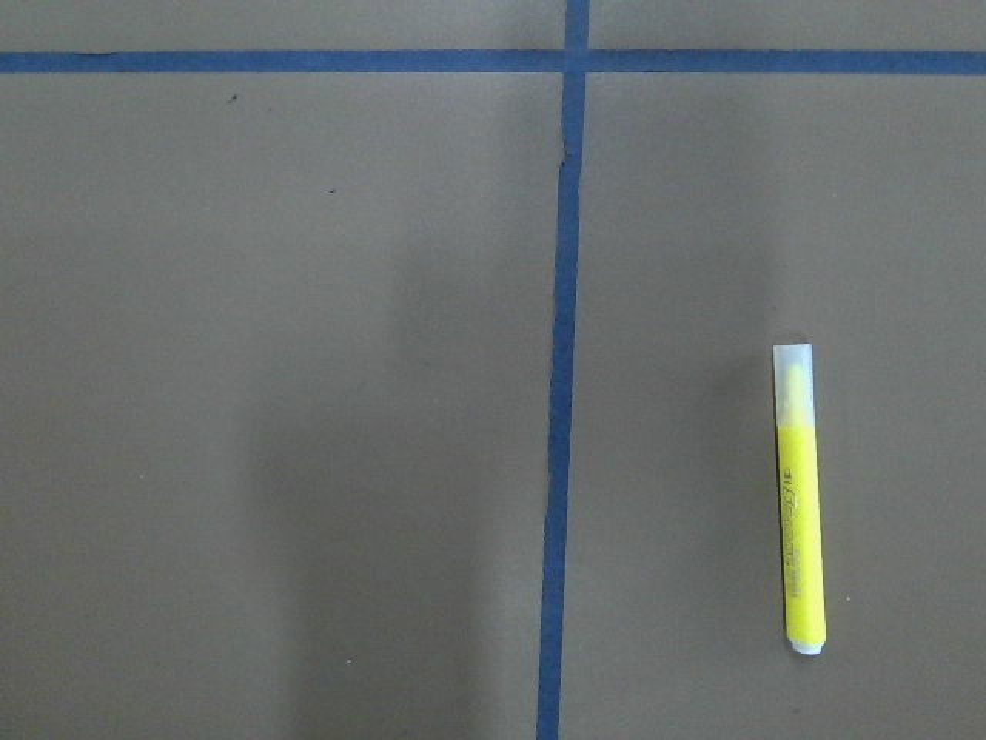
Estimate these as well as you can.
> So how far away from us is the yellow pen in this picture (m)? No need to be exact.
0.31 m
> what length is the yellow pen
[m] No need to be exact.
0.13 m
